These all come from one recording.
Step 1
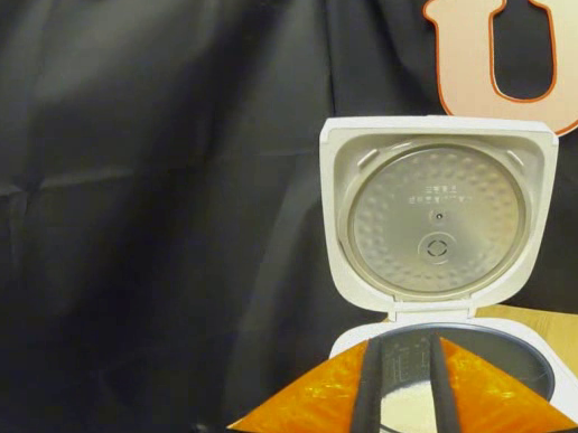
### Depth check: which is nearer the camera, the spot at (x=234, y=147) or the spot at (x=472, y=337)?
the spot at (x=472, y=337)

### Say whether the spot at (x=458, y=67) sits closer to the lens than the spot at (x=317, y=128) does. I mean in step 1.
yep

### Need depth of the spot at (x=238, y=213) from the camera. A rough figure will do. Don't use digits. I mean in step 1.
sixty-nine centimetres

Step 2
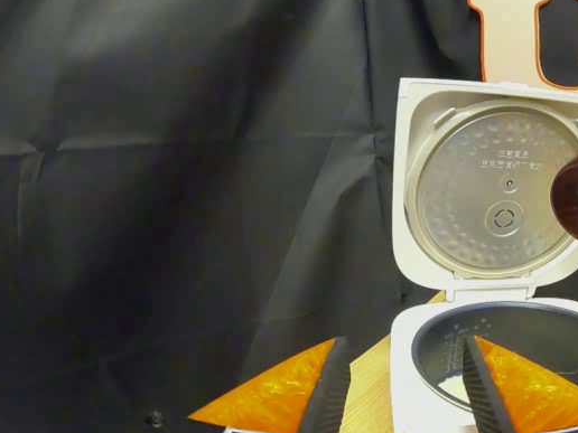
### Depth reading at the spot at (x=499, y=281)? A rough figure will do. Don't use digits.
thirty-four centimetres

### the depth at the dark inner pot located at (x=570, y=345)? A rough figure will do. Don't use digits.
twenty-six centimetres

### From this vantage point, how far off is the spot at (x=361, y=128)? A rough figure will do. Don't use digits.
seventy-two centimetres

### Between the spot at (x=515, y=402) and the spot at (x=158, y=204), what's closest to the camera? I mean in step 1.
the spot at (x=515, y=402)

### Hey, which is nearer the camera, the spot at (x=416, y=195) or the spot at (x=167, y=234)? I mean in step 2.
the spot at (x=416, y=195)

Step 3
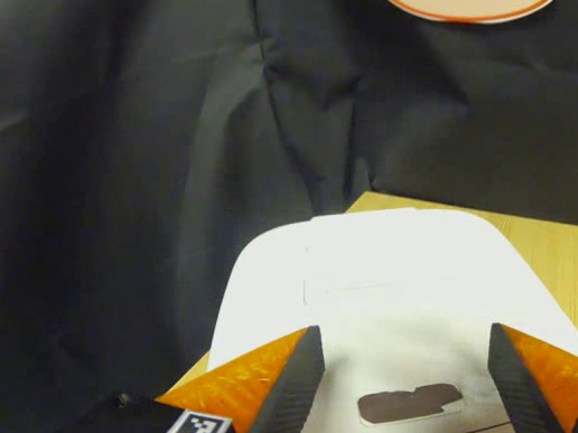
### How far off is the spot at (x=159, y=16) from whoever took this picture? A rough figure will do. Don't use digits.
forty-one centimetres

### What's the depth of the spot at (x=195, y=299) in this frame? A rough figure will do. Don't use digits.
fifty-seven centimetres

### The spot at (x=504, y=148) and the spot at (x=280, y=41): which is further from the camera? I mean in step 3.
the spot at (x=280, y=41)

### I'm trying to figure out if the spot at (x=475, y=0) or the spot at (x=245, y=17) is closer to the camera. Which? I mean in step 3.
the spot at (x=475, y=0)

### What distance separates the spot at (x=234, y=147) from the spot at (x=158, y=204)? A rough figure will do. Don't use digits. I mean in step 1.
nineteen centimetres

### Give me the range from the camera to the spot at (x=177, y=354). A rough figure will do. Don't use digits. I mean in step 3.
fifty-six centimetres

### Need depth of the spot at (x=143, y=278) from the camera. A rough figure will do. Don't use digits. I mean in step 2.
fifty-four centimetres

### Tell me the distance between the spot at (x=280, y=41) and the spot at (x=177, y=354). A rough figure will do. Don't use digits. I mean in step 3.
fifty-eight centimetres

